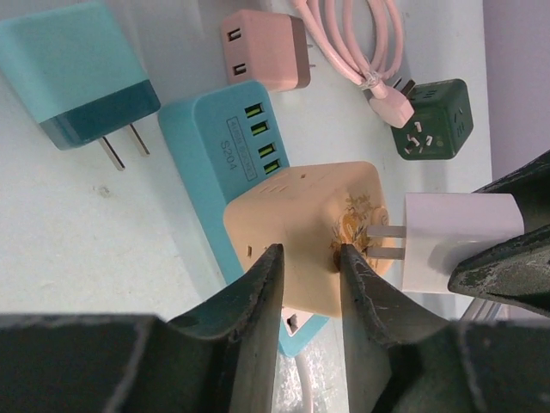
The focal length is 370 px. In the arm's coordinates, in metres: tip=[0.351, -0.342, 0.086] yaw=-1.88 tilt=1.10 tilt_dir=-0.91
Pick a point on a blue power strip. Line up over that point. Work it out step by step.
Blue power strip: at (218, 125)
Where the gripper would land: (310, 251)
Gap right in the image: about -0.008 m
Gap up in the image: about 0.055 m
Image right, in the arm's axes = (cos(yaw), sin(yaw)) = (cos(-1.88), sin(-1.88)) = (-0.304, -0.953)
Image up, in the arm's axes = (-sin(yaw), cos(yaw)) = (0.953, -0.304)
Move = gap right * image right + gap up * image up = -0.008 * (-0.304, -0.953) + 0.055 * (0.953, -0.304) = (0.055, -0.009) m
New position = tip + move = (0.351, -0.342) + (0.055, -0.009) = (0.406, -0.351) m
Length of the move = sqrt(0.055^2 + (-0.009)^2) = 0.056 m
Lined up before moving (within 0.02 m)? 0.056 >= 0.02, so no
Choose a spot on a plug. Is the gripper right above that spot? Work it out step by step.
Plug: at (62, 52)
Where the gripper would land: (310, 251)
Gap right in the image: about -0.070 m
Gap up in the image: about 0.073 m
Image right, in the arm's axes = (cos(yaw), sin(yaw)) = (cos(-1.88), sin(-1.88)) = (-0.304, -0.953)
Image up, in the arm's axes = (-sin(yaw), cos(yaw)) = (0.953, -0.304)
Move = gap right * image right + gap up * image up = -0.070 * (-0.304, -0.953) + 0.073 * (0.953, -0.304) = (0.091, 0.045) m
New position = tip + move = (0.351, -0.342) + (0.091, 0.045) = (0.442, -0.297) m
Length of the move = sqrt(0.091^2 + 0.045^2) = 0.102 m
Lined up (within 0.02 m)? 0.102 >= 0.02, so no
